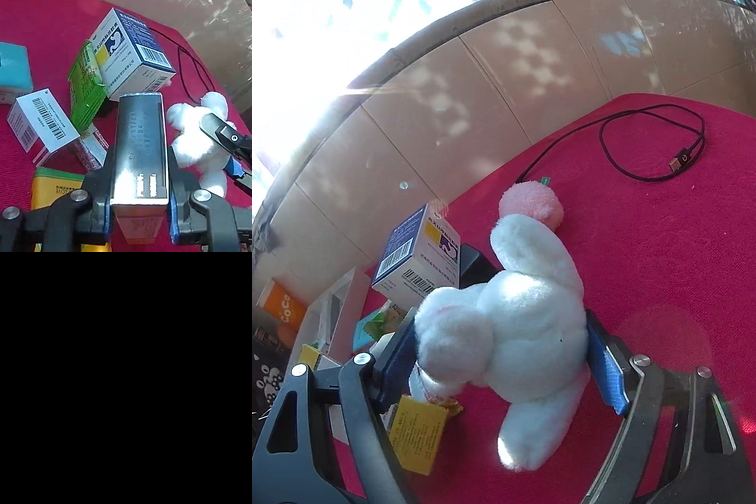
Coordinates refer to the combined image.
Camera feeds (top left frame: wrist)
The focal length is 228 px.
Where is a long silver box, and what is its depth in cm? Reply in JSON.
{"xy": [141, 145], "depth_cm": 9.9}
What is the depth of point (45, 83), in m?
0.22
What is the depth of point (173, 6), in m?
0.59
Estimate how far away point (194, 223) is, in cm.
7.1
